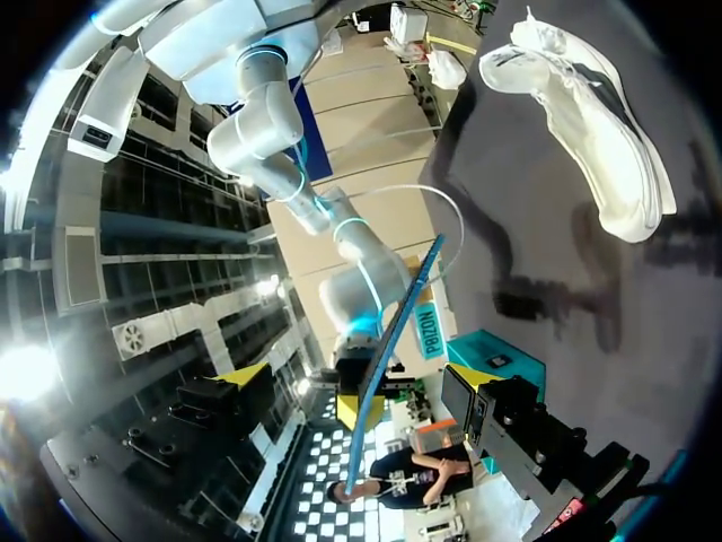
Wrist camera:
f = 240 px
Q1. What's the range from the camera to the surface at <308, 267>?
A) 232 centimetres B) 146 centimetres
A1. A) 232 centimetres

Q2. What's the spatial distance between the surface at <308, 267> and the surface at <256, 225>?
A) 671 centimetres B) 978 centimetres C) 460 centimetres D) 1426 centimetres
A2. A) 671 centimetres

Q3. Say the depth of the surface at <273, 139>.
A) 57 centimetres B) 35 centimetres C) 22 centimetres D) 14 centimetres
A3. B) 35 centimetres

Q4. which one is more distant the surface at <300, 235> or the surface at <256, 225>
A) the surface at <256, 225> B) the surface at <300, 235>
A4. A) the surface at <256, 225>

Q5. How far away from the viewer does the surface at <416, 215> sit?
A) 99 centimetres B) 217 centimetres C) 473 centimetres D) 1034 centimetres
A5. B) 217 centimetres

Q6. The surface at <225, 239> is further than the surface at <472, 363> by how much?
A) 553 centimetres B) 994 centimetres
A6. A) 553 centimetres

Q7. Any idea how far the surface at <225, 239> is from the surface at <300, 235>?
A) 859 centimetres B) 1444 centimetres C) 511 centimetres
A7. C) 511 centimetres

